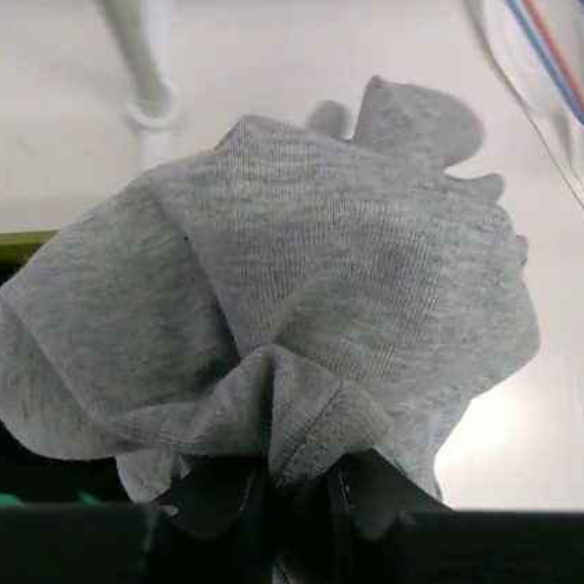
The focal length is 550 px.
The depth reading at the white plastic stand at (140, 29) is 42.0 cm.
